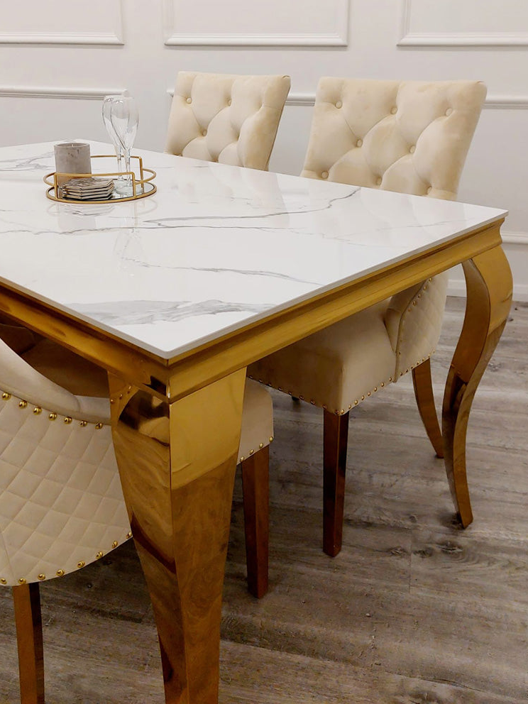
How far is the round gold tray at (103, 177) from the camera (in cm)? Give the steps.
Opposite edges: (43, 179), (155, 179)
Physical size ~ 25.3 cm
Size in the image = 155 - 43 = 112 px
Focal length ~ 690 px
Depth = focal length * physical size / size in the image = 690 * 25.3 / 112 = 155.9 cm
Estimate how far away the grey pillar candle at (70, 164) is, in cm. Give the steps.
Opposite edges: (66, 141), (66, 182)
Physical size ~ 9.1 cm
Size in the image = 182 - 141 = 41 px
Depth = focal length * physical size / size in the image = 690 * 9.1 / 41 = 153.1 cm
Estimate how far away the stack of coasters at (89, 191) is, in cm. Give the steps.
Opposite edges: (57, 189), (114, 189)
Physical size ~ 12.2 cm
Size in the image = 114 - 57 = 57 px
Depth = focal length * physical size / size in the image = 690 * 12.2 / 57 = 147.7 cm
